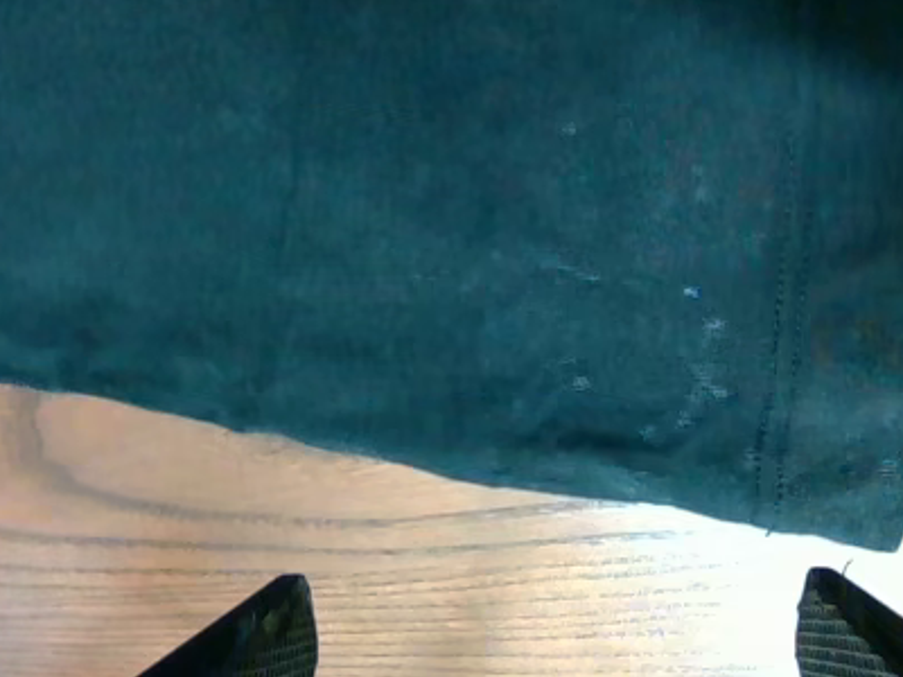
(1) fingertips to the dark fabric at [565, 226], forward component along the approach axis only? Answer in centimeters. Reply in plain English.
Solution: The remaining forward travel before the fingers are even with the dark fabric at [565, 226] is 4.3 centimeters.
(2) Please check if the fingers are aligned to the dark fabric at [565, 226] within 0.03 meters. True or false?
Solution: false
